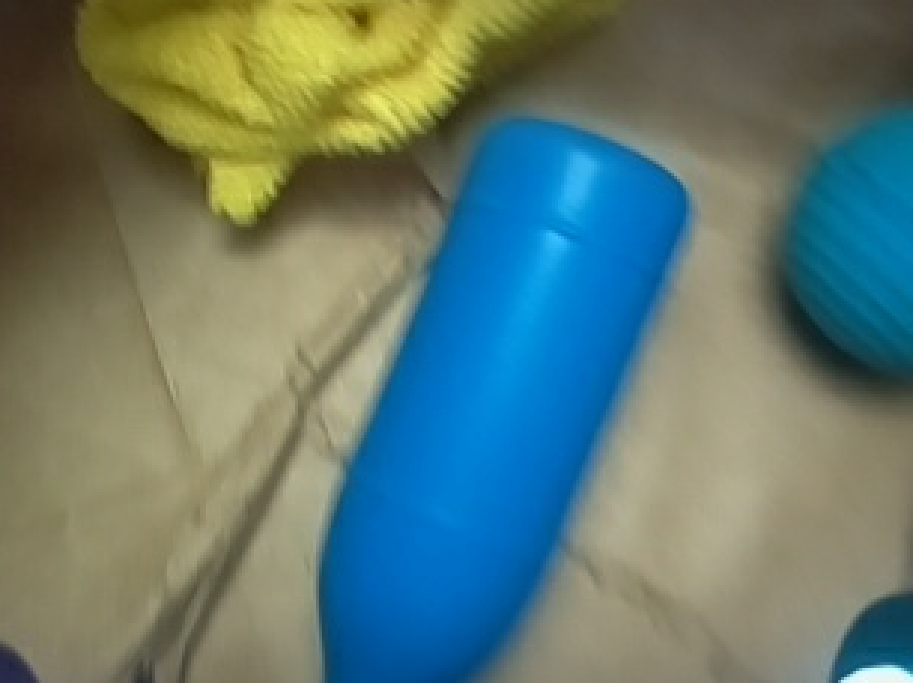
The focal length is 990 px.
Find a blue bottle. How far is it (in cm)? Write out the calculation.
Position in the image: (568, 225)
Edges: (355, 455), (560, 537)
Size in pixels = √((560 − 355)² + (537 − 455)²) = 221 px
Actual size ≈ 3.0 cm
Depth = focal length × actual size ÷ size in pixels = 990 × 3.0 ÷ 221 = 13.4 cm
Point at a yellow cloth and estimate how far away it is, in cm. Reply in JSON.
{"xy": [296, 16], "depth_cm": 13.5}
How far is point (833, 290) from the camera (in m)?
0.14
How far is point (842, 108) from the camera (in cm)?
15.9
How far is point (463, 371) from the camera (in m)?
0.13
